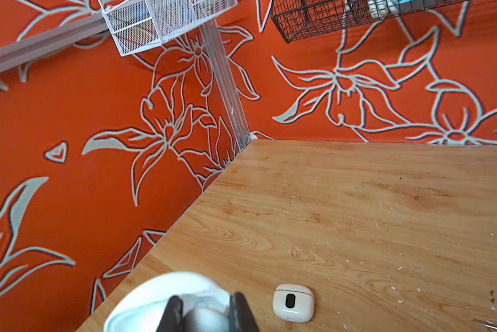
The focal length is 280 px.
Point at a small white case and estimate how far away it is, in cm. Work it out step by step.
Location: (292, 301)
Edge pixels: (273, 299), (314, 306)
Size in pixels = √((314 − 273)² + (306 − 299)²) = 42 px
Real size ≈ 5.2 cm
Distance = focal length × real size ÷ size in pixels = 280 × 5.2 ÷ 42 = 34.7 cm
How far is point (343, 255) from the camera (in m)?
0.43
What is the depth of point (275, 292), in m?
0.40
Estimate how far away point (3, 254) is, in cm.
46.4
